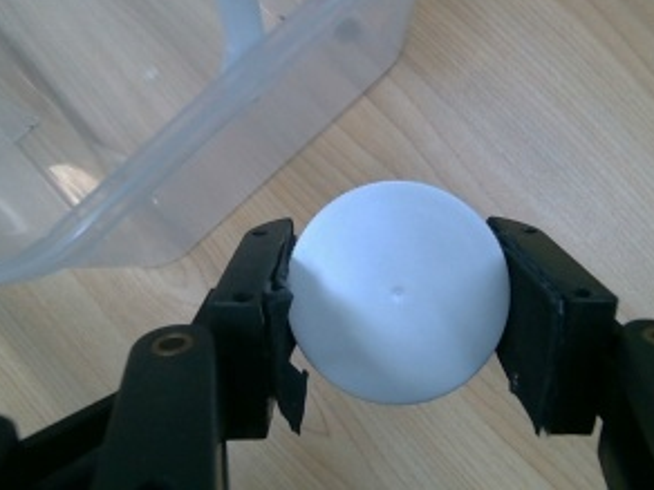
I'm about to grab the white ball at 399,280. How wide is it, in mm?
37 mm

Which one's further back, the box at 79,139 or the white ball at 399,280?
The box

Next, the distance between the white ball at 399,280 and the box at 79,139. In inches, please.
7.8 in

